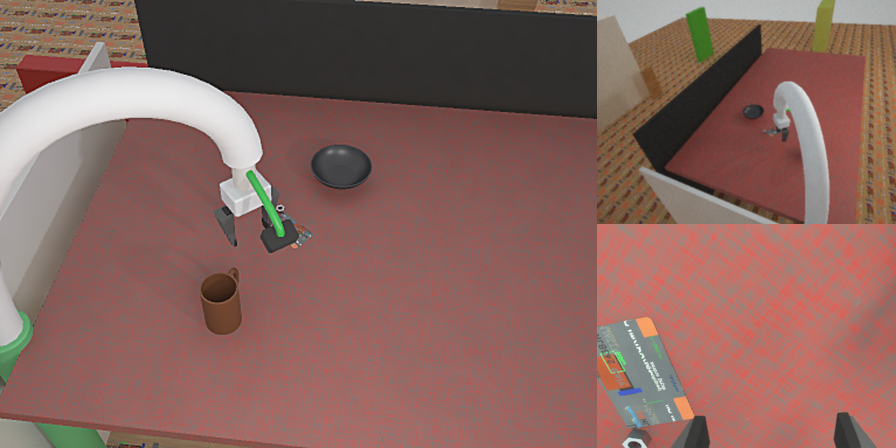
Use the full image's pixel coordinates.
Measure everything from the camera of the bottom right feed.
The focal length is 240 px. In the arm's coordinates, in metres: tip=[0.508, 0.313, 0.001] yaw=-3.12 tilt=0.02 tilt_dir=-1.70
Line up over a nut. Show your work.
Nut: at (638, 437)
Going straight down, the gripper lands at: (770, 373)
Error right in the image ≈ -0.101 m
Error up in the image ≈ -0.050 m
Image right, in the arm's axes = (cos(yaw), sin(yaw)) = (cos(-3.12), sin(-3.12)) = (-1.000, -0.022)
Image up, in the arm's axes = (-sin(yaw), cos(yaw)) = (0.022, -1.000)
Move = error right × image right + error up × image up = -0.101 × (-1.000, -0.022) + (-0.050) × (0.022, -1.000) = (0.100, 0.052) m
Goal = tip + move = (0.508, 0.313) + (0.100, 0.052) = (0.608, 0.365) m
Length of the move = √(0.100² + 0.052²) = 0.113 m
Already lined up (within 0.02 m)? 0.113 ≥ 0.02, so no
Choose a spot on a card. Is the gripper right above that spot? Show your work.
Card: at (635, 371)
Going straight down, the gripper lands at: (770, 373)
Error right in the image ≈ -0.093 m
Error up in the image ≈ 0.005 m
Image right, in the arm's axes = (cos(yaw), sin(yaw)) = (cos(-3.12), sin(-3.12)) = (-1.000, -0.022)
Image up, in the arm's axes = (-sin(yaw), cos(yaw)) = (0.022, -1.000)
Move = error right × image right + error up × image up = -0.093 × (-1.000, -0.022) + 0.005 × (0.022, -1.000) = (0.093, -0.003) m
Goal = tip + move = (0.508, 0.313) + (0.093, -0.003) = (0.601, 0.310) m
Length of the move = √(0.093² + (-0.003)²) = 0.093 m
Lined up (within 0.02 m)? 0.093 ≥ 0.02, so no
